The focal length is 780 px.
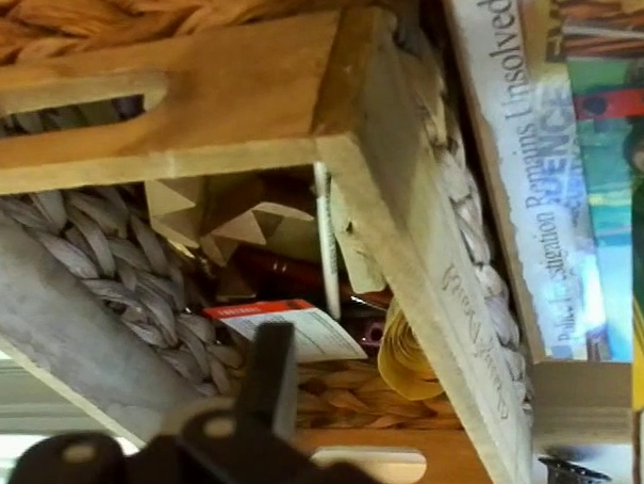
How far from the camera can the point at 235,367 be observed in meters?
0.485

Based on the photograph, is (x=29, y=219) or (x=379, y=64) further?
(x=29, y=219)

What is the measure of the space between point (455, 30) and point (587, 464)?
30.8 centimetres

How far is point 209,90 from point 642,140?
0.470 ft

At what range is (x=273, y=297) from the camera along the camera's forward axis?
42.2 centimetres

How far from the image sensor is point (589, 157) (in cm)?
26.6

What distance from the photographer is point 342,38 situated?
201mm

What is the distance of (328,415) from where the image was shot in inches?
18.67

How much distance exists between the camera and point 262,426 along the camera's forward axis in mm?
117

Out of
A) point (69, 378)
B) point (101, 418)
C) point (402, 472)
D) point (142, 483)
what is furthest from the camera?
point (402, 472)

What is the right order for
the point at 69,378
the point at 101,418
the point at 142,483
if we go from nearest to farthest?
1. the point at 142,483
2. the point at 69,378
3. the point at 101,418

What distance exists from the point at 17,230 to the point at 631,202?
0.803 ft

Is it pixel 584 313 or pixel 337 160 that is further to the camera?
pixel 584 313

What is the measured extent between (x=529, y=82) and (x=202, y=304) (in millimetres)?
253

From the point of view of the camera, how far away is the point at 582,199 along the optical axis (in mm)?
299

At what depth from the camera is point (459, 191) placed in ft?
0.890

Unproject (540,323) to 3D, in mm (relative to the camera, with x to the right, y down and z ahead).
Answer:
(106, 40, 375)

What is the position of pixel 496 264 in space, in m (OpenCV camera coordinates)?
(0.079, 0.010, 0.349)

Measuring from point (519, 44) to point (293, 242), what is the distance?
19.7 cm

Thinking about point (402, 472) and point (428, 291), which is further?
point (402, 472)

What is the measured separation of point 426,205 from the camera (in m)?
0.238

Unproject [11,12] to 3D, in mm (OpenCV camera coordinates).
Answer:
(-107, -79, 278)

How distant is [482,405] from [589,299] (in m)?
0.085
